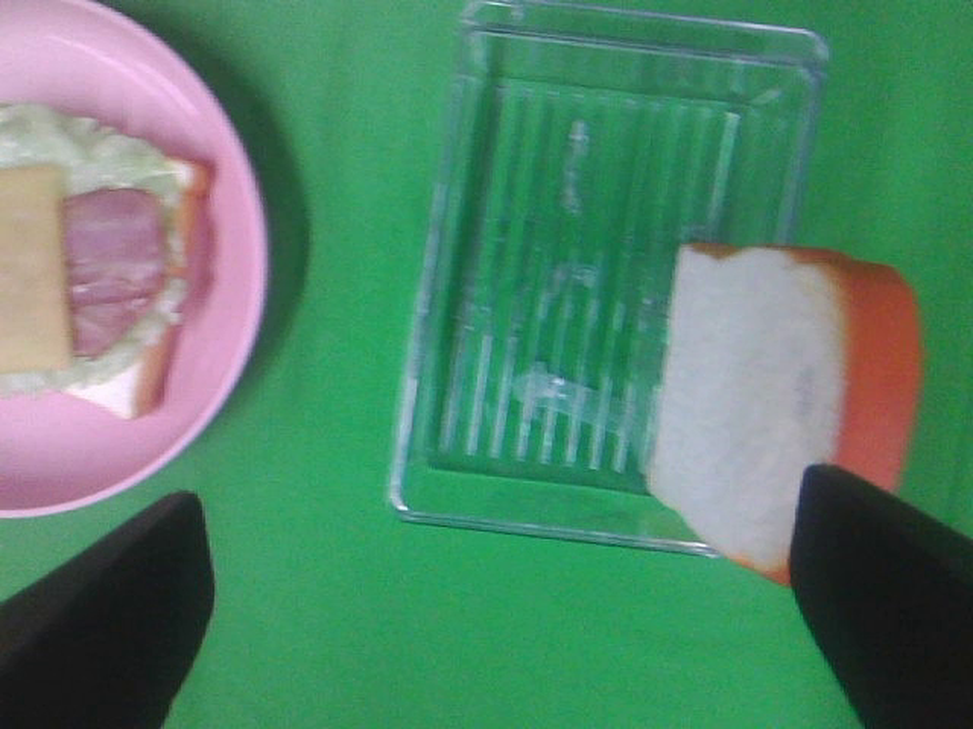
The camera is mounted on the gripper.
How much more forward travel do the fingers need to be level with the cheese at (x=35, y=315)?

The forward distance from the fingertips along the tool axis to the cheese at (x=35, y=315) is 18.4cm.

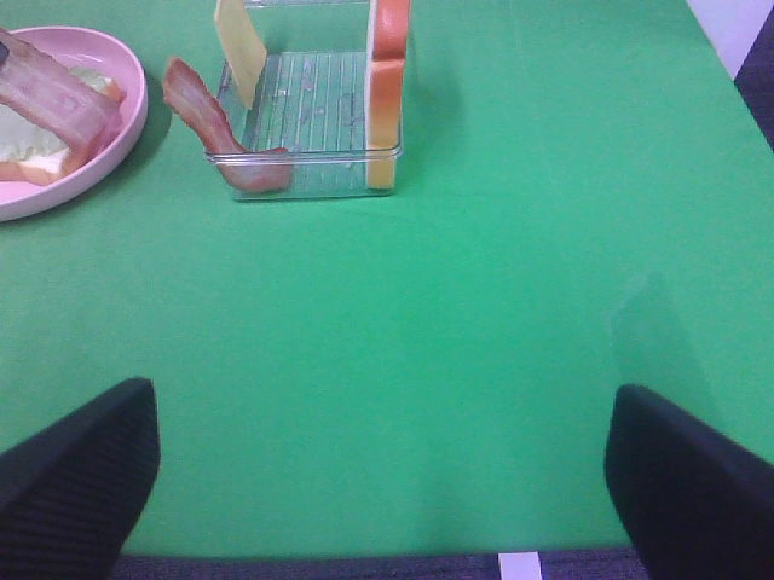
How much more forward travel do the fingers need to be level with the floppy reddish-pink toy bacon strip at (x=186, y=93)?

The forward distance from the fingertips along the tool axis to the floppy reddish-pink toy bacon strip at (x=186, y=93) is 28.8cm.

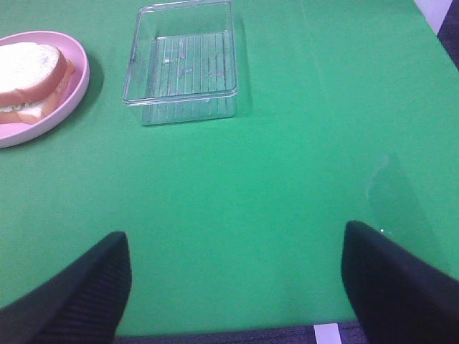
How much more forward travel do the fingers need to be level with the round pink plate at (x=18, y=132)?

The forward distance from the fingertips along the tool axis to the round pink plate at (x=18, y=132) is 28.2cm.

